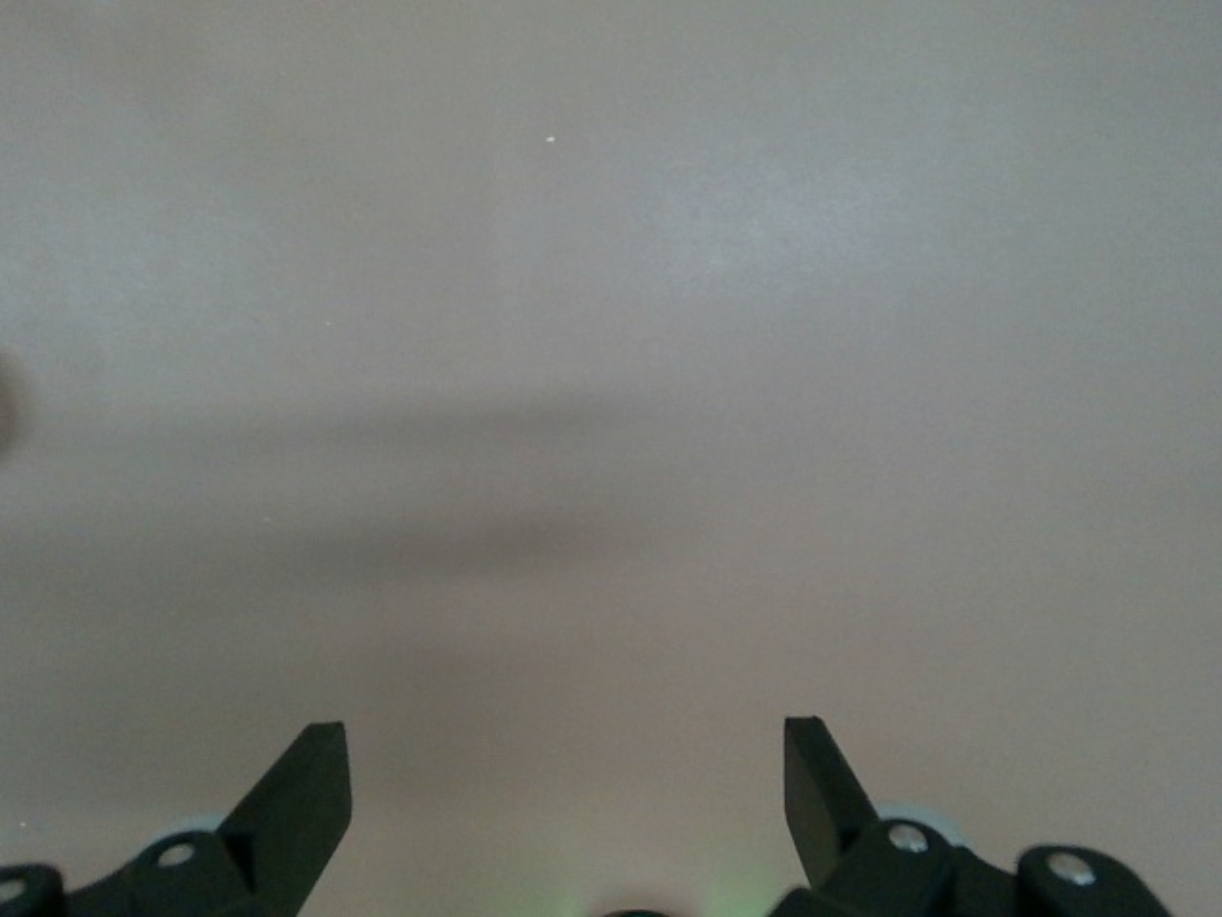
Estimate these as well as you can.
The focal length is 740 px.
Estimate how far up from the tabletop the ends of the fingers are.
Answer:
Approximately 44.2 cm
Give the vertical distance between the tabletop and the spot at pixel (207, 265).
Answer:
Approximately 0.0 cm
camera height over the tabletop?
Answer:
Approximately 58.8 cm
